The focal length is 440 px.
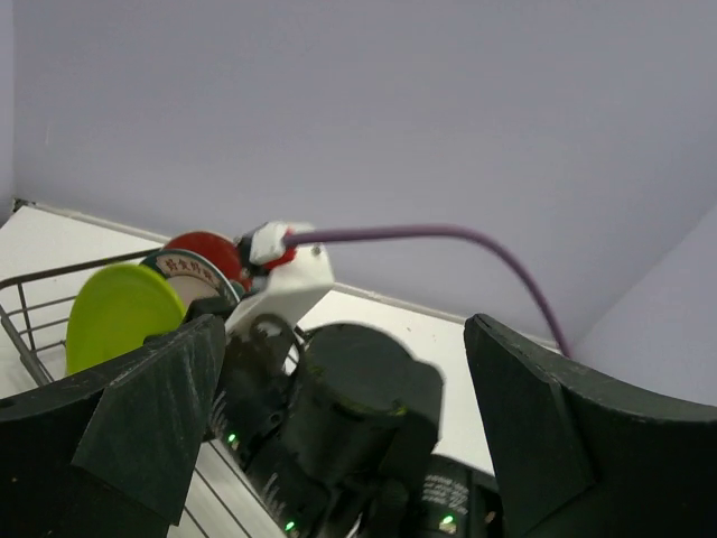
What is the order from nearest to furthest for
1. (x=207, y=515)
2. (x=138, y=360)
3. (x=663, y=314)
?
(x=138, y=360) < (x=207, y=515) < (x=663, y=314)

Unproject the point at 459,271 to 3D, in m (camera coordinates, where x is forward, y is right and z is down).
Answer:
(0.896, 0.201, -0.007)

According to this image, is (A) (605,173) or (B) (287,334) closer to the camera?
(B) (287,334)

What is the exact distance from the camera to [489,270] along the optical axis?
90.4 centimetres

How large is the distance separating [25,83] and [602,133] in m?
0.873

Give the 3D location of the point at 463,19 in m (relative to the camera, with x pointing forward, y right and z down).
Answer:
(0.600, 0.140, -0.353)

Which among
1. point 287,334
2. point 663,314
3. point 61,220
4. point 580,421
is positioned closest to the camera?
point 580,421

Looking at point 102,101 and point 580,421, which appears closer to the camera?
point 580,421

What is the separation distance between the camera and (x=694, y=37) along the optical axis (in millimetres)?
659

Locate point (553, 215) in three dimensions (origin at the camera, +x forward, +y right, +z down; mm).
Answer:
(838, 369, -114)

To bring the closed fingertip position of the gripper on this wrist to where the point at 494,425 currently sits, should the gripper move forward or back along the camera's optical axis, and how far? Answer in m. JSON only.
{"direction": "back", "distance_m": 0.027}

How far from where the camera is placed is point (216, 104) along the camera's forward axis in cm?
62.9

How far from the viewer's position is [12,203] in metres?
0.661

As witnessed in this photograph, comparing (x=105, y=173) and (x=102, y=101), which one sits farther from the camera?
(x=105, y=173)

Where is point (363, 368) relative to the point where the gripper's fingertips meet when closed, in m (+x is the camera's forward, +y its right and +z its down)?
(0.047, 0.007, 0.025)

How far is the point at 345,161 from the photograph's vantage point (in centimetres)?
71.2

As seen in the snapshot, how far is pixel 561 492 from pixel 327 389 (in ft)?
0.368

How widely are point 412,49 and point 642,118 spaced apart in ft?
1.383

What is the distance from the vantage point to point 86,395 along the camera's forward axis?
0.261ft

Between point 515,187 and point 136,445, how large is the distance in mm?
790

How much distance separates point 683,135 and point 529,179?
0.280 metres

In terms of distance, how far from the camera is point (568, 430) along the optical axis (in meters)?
0.080

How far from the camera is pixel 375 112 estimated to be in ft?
2.191

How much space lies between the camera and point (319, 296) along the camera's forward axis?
10.39 inches

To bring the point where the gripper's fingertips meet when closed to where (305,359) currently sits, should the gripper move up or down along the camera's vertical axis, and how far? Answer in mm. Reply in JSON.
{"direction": "down", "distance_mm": 20}

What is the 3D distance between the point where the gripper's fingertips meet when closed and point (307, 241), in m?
0.111

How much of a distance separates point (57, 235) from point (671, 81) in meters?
0.974
